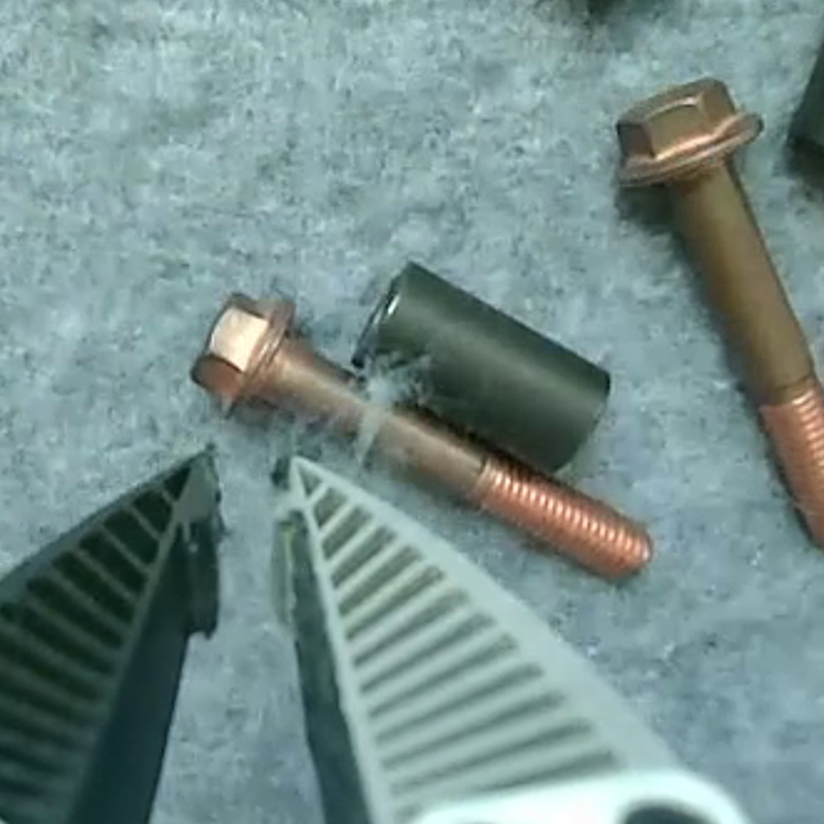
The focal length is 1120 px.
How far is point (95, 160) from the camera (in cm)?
17.6
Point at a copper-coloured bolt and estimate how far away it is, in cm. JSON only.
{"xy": [255, 359], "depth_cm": 16.2}
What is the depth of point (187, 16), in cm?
17.3
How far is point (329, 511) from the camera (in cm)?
12.2
